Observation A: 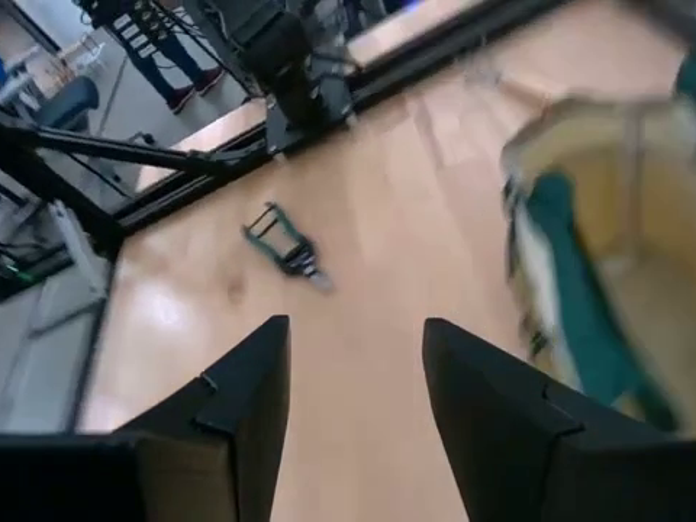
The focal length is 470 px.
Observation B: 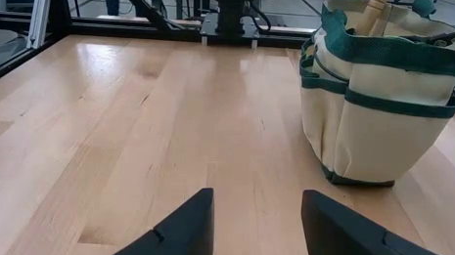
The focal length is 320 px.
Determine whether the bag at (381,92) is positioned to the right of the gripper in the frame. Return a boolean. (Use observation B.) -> True
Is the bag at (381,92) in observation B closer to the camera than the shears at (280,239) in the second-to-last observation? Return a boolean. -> True
